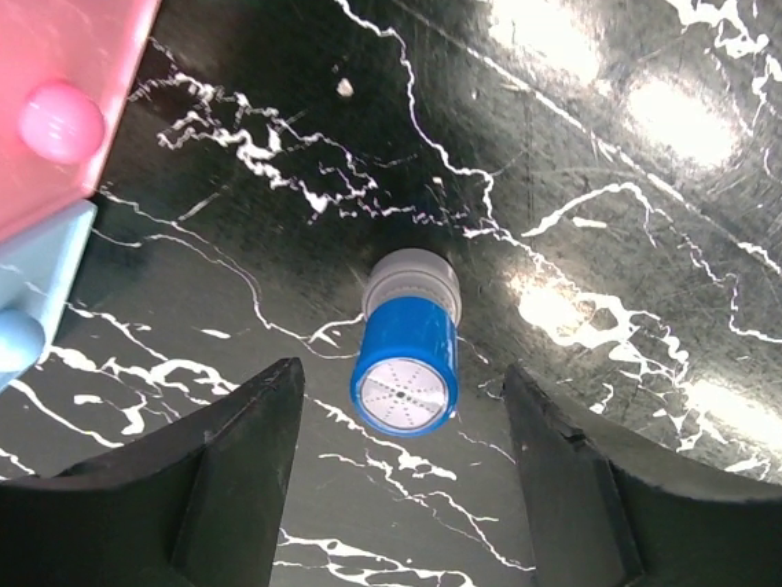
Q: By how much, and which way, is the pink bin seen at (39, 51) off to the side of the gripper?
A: Left 8.0 cm.
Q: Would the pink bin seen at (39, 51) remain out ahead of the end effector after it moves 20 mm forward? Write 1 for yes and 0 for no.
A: 1
